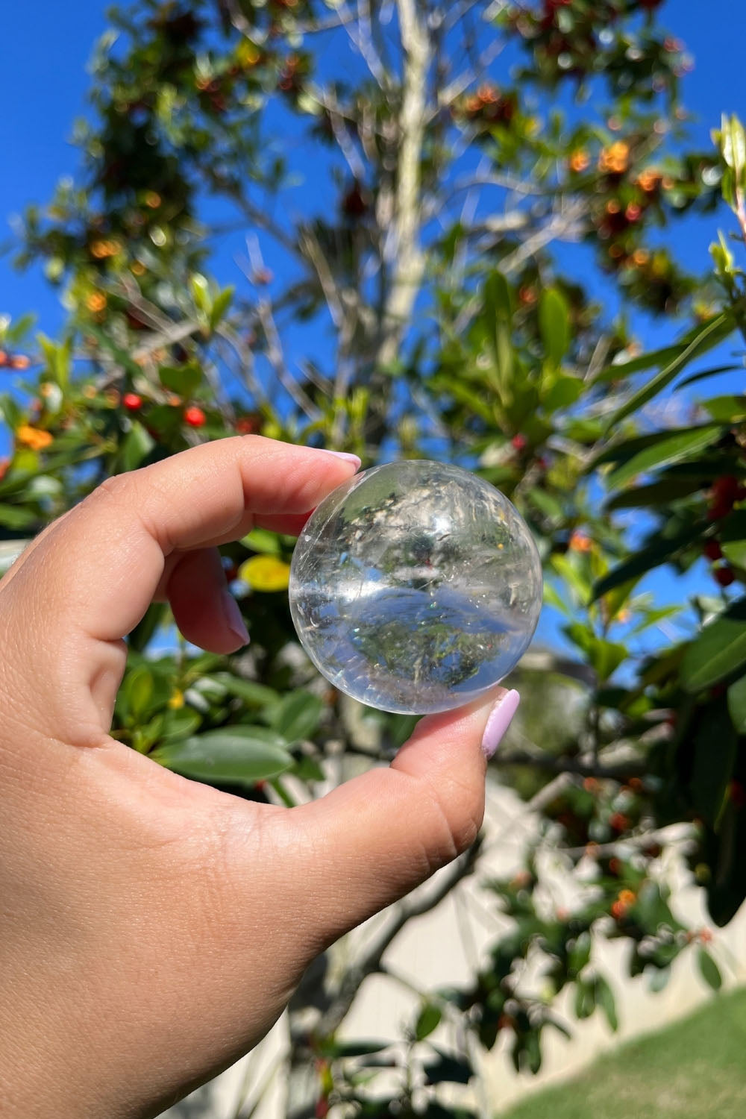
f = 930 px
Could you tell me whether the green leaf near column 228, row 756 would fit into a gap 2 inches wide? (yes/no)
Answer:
Yes.
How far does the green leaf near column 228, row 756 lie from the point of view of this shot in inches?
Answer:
From the lens, the green leaf near column 228, row 756 is about 18.8 inches away.
